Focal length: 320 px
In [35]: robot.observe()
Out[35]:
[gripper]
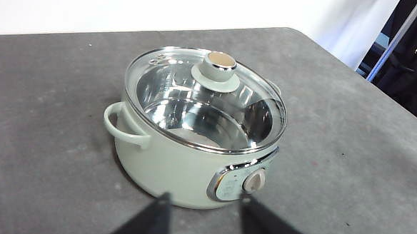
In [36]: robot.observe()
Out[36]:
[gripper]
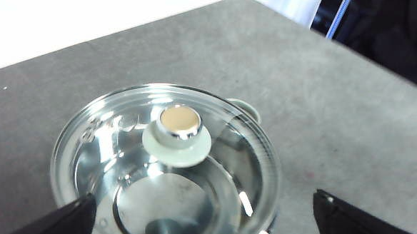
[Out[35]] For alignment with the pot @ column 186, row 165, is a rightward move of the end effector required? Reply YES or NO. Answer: NO
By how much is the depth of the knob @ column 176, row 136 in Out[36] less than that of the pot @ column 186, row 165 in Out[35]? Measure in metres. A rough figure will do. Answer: 0.09
